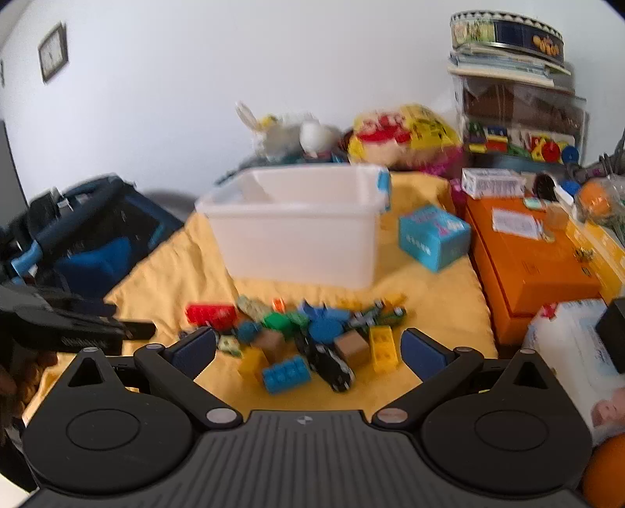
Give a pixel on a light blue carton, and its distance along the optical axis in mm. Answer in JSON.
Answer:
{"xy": [434, 237], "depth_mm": 382}

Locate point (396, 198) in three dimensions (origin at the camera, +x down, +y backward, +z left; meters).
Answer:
(-0.118, -0.502, -0.151)

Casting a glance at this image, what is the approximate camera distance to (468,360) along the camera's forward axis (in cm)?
7.7

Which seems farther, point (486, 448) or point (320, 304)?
point (320, 304)

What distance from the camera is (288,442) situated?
4.9 centimetres

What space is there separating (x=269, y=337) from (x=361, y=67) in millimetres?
714

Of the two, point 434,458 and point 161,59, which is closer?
point 434,458

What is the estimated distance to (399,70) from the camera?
0.62m

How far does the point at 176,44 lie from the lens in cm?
64.9

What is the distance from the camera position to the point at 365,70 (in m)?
0.65

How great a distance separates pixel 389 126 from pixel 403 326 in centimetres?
38.9

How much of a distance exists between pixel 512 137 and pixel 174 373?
651mm

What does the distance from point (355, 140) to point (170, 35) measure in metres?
0.73

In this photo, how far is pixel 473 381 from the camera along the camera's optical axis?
2.88 inches

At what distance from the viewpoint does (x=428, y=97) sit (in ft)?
2.13

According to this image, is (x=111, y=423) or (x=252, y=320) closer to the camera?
(x=111, y=423)

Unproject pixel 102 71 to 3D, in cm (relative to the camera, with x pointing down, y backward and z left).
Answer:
(-73.0, -69.8, 80.0)

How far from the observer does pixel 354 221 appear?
32.5 cm

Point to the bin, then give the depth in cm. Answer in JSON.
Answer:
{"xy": [297, 231], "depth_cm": 35.3}
